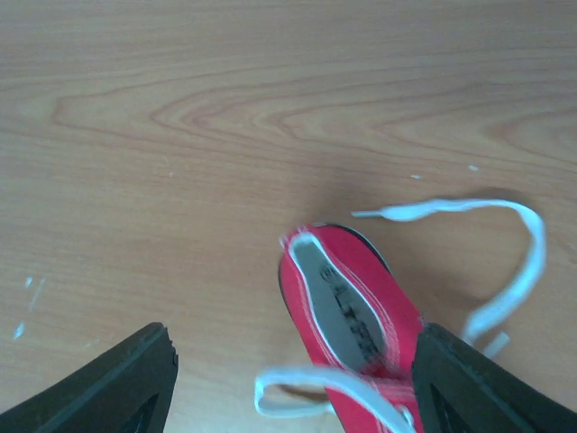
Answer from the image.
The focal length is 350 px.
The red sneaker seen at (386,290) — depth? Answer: 185 millimetres
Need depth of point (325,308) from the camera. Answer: 186 millimetres
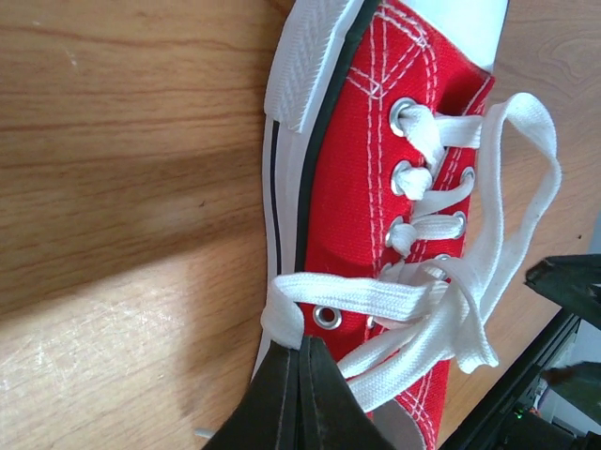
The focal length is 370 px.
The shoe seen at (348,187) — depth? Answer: 98 millimetres
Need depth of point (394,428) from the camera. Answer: 125 millimetres
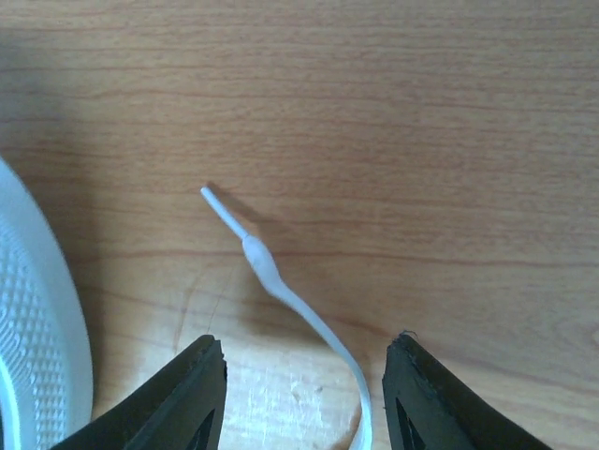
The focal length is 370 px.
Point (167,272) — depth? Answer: 111 millimetres
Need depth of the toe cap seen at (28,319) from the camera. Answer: 86 millimetres
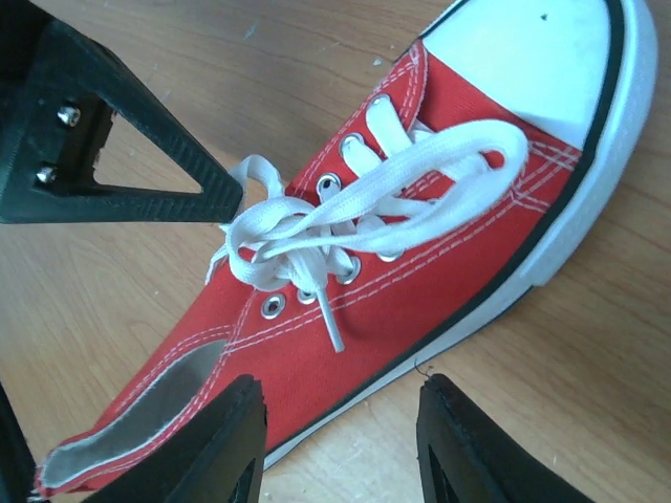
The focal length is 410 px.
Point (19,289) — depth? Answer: 340 millimetres
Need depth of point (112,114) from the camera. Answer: 162 millimetres
